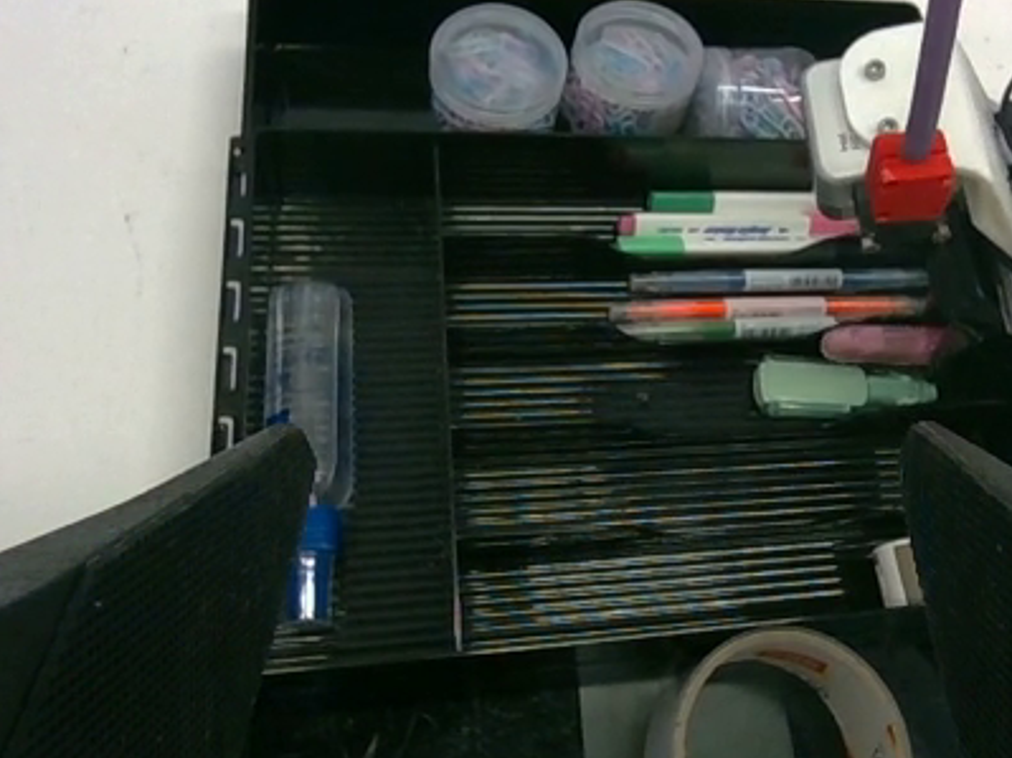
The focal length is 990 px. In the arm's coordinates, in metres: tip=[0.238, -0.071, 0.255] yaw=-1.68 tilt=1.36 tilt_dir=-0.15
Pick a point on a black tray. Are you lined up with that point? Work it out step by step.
Black tray: at (577, 510)
Where the gripper would land, going straight down: (491, 721)
Gap right in the image ~ 0.028 m
Gap up in the image ~ 0.080 m
Image right, in the arm's axes = (cos(yaw), sin(yaw)) = (cos(-1.68), sin(-1.68)) = (-0.109, -0.994)
Image up, in the arm's axes = (-sin(yaw), cos(yaw)) = (0.994, -0.109)
Move = gap right * image right + gap up * image up = 0.028 * (-0.109, -0.994) + 0.080 * (0.994, -0.109) = (0.076, -0.037) m
Goal = tip + move = (0.238, -0.071) + (0.076, -0.037) = (0.314, -0.108) m
Distance to move = sqrt(0.076**2 + (-0.037)**2) = 0.085 m
Lined up (within 0.02 m)? 0.085 >= 0.02, so no
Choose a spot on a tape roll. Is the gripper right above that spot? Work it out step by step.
Tape roll: at (866, 713)
Where the gripper would land, going straight down: (491, 721)
Gap right in the image ~ 0.133 m
Gap up in the image ~ 0.001 m
Image right, in the arm's axes = (cos(yaw), sin(yaw)) = (cos(-1.68), sin(-1.68)) = (-0.109, -0.994)
Image up, in the arm's axes = (-sin(yaw), cos(yaw)) = (0.994, -0.109)
Move = gap right * image right + gap up * image up = 0.133 * (-0.109, -0.994) + 0.001 * (0.994, -0.109) = (-0.014, -0.132) m
Goal = tip + move = (0.238, -0.071) + (-0.014, -0.132) = (0.224, -0.203) m
Distance to move = sqrt((-0.014)**2 + (-0.132)**2) = 0.133 m
Lined up (within 0.02 m)? 0.133 >= 0.02, so no
